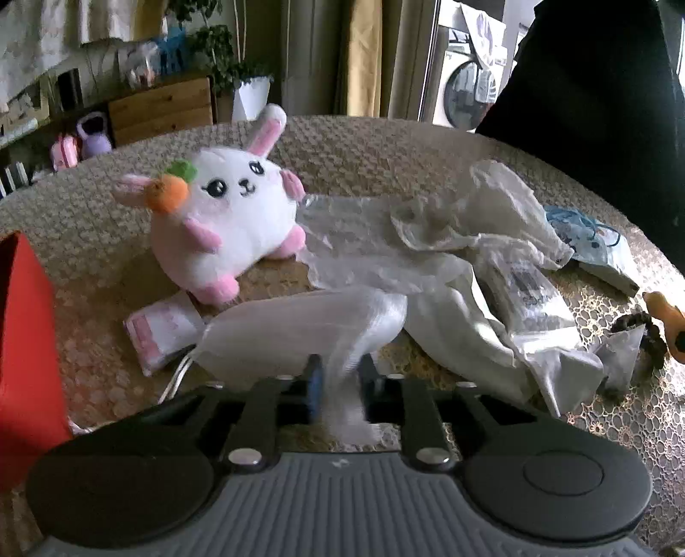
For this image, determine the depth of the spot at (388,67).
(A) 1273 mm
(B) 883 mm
A

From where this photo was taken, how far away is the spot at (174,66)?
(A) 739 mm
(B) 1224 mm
B

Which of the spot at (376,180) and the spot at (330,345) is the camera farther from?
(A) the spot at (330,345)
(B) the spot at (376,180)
B

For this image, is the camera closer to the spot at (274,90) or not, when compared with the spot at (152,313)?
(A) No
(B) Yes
A

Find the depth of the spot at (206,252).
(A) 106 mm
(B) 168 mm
B

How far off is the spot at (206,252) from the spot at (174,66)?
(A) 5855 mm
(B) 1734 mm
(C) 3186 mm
B

